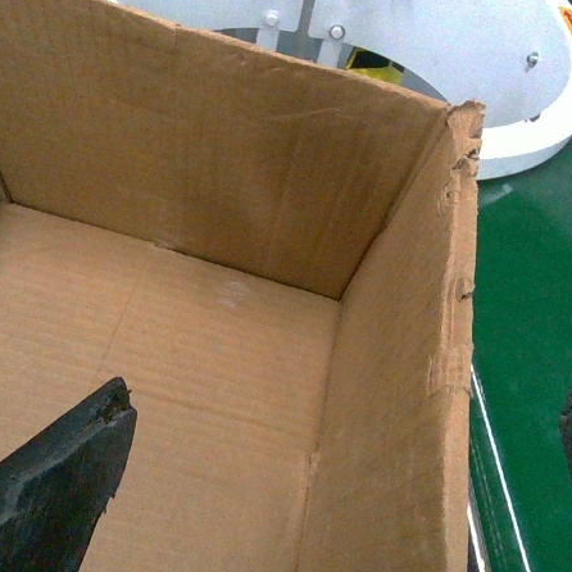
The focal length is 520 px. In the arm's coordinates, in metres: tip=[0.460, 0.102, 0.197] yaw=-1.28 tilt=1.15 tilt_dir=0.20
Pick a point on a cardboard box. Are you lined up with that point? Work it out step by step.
Cardboard box: pixel (209, 219)
Spot straight below the gripper: (238, 552)
Error right in the image ≈ -0.038 m
Error up in the image ≈ 0.183 m
Image right, in the arm's axes = (cos(yaw), sin(yaw)) = (cos(-1.28), sin(-1.28)) = (0.287, -0.958)
Image up, in the arm's axes = (-sin(yaw), cos(yaw)) = (0.958, 0.287)
Move = error right × image right + error up × image up = -0.038 × (0.287, -0.958) + 0.183 × (0.958, 0.287) = (0.164, 0.089) m
New position = tip + move = (0.460, 0.102) + (0.164, 0.089) = (0.624, 0.191) m
Distance to move = √(0.164² + 0.089²) = 0.187 m
Lined up (within 0.02 m)? 0.187 ≥ 0.02, so no
